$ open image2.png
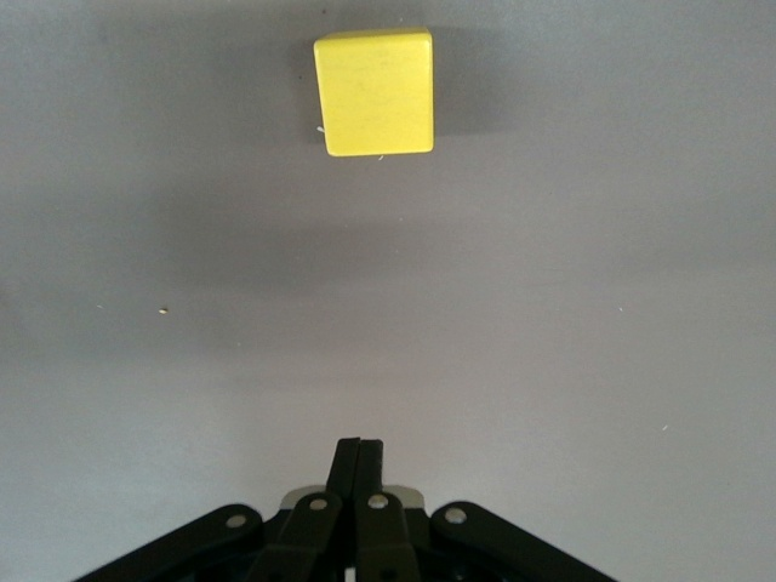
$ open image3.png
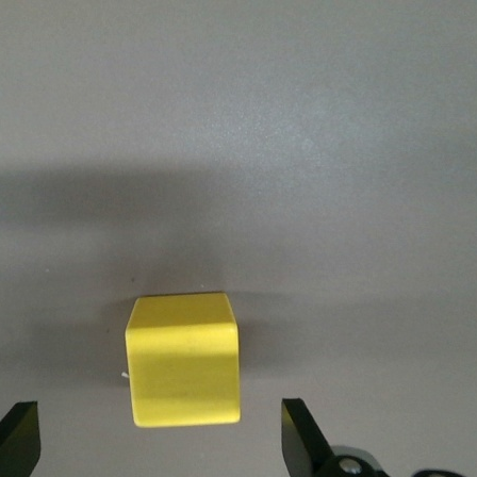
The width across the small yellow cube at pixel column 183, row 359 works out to 5.0 centimeters.
